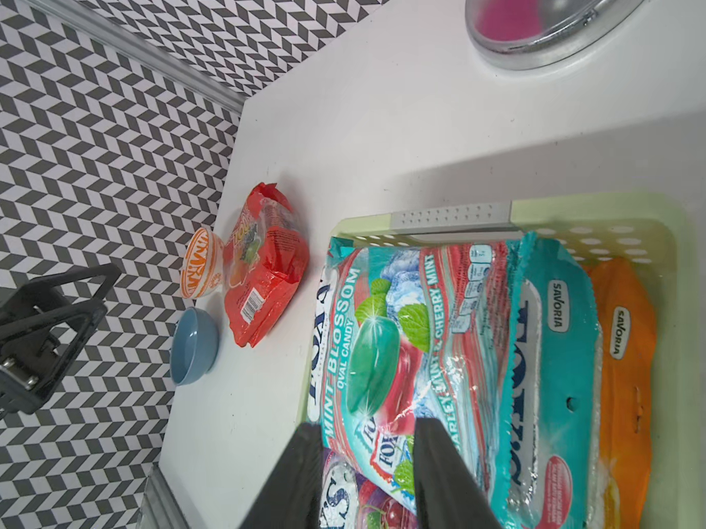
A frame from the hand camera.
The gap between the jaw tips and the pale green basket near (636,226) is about 135 mm.
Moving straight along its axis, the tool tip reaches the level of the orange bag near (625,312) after 65 mm.
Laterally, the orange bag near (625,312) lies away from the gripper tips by 126 mm to the right.
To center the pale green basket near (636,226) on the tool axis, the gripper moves 114 mm to the right and 28 mm up.
